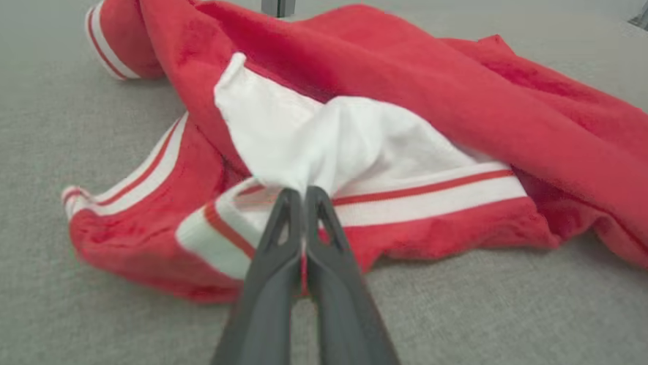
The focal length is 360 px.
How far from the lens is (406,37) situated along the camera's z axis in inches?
7.87

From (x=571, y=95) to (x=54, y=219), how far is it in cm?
28.4

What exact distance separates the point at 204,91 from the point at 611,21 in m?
0.531

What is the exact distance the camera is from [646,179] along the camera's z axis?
14.9 centimetres

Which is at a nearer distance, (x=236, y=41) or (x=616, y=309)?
(x=616, y=309)

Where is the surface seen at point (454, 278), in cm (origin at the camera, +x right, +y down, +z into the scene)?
(5.4, 4.0, 15.0)

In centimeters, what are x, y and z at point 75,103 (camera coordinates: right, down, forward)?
(-14.4, -4.6, 19.9)

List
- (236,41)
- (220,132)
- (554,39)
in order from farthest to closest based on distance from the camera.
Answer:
(554,39) → (236,41) → (220,132)

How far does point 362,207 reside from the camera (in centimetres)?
14.8

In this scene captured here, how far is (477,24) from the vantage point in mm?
362

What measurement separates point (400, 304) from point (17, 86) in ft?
0.834

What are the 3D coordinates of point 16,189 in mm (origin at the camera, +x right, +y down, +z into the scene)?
(-138, 3, 153)

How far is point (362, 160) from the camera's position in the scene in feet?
0.454

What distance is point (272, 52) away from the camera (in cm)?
18.7

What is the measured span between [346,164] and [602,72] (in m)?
0.312

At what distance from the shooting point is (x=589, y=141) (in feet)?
0.509

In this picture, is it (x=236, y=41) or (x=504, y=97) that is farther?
(x=236, y=41)

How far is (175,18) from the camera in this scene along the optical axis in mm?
163

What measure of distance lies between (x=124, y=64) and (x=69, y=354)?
0.519 feet

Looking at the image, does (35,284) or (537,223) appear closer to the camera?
(35,284)

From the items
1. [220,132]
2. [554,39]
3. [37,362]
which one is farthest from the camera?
[554,39]

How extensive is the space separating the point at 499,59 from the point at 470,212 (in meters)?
0.146

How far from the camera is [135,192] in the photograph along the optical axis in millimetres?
153
